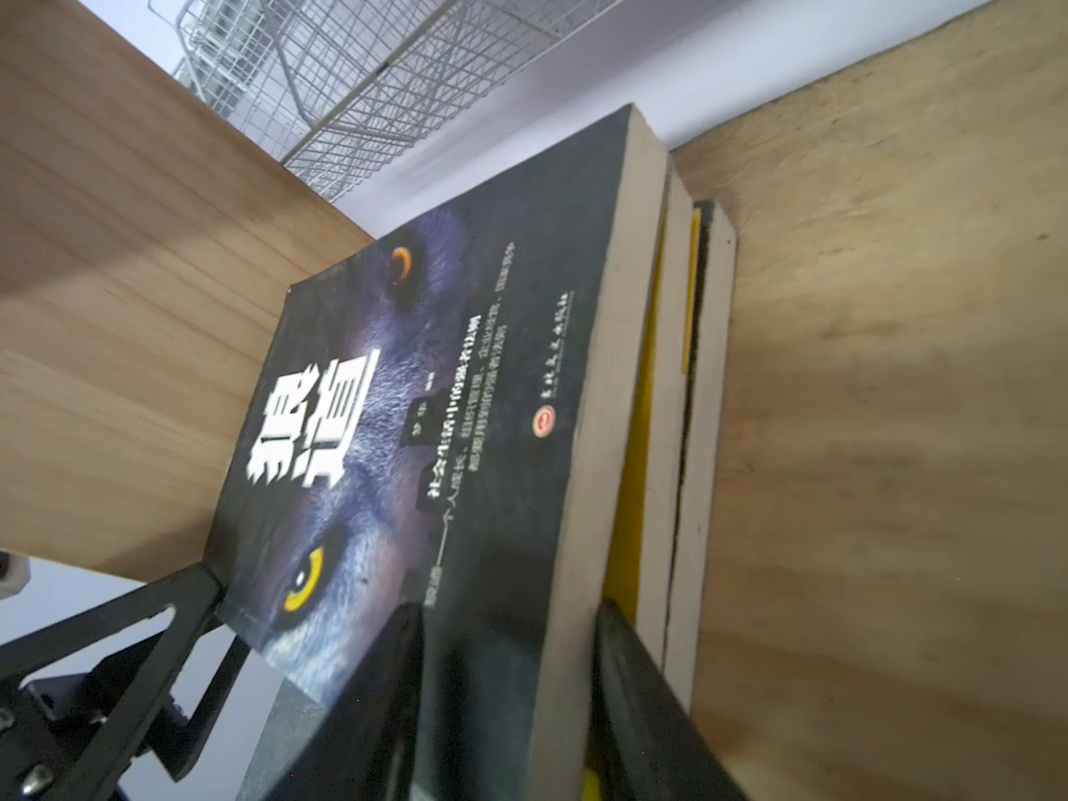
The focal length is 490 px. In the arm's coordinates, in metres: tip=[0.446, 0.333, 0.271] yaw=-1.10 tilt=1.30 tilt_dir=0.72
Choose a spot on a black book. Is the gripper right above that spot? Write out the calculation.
Black book: pixel (427, 463)
Spot straight below the gripper: (500, 628)
Offset right in the image ≈ -0.016 m
Offset up in the image ≈ 0.036 m
Image right, in the arm's axes = (cos(yaw), sin(yaw)) = (cos(-1.10), sin(-1.10)) = (0.454, -0.891)
Image up, in the arm's axes = (-sin(yaw), cos(yaw)) = (0.891, 0.454)
Move = offset right · image right + offset up · image up = -0.016 · (0.454, -0.891) + 0.036 · (0.891, 0.454) = (0.025, 0.031) m
New position = tip + move = (0.446, 0.333) + (0.025, 0.031) = (0.471, 0.364) m
Length of the move = √(0.025² + 0.031²) = 0.040 m
Lined up (within 0.02 m)? 0.040 ≥ 0.02, so no
